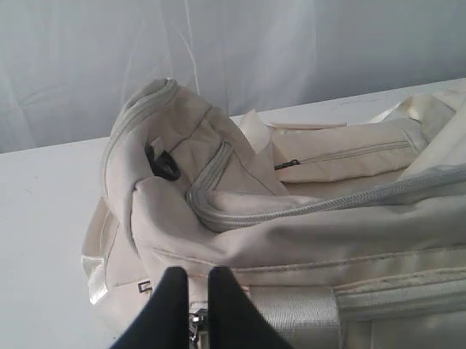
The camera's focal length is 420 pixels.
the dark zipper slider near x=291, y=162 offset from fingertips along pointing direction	39.0 cm
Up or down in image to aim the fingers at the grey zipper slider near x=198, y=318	Down
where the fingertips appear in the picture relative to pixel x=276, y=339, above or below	Above
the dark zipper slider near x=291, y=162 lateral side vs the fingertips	Right
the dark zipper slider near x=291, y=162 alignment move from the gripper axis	Right: 12.2 cm, down: 8.3 cm
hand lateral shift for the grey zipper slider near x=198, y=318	Right: 0.2 cm
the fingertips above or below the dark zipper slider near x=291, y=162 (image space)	Below
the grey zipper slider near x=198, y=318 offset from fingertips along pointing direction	6.9 cm
